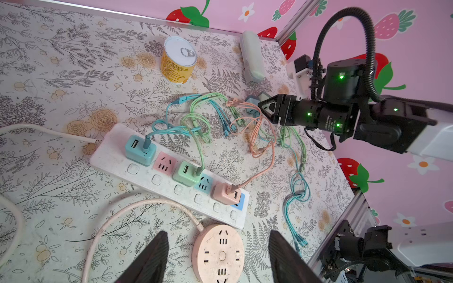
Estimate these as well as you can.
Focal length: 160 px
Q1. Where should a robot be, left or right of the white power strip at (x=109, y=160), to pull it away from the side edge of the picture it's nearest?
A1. right

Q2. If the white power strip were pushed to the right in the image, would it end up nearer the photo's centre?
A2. yes

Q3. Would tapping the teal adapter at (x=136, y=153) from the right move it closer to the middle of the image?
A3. no

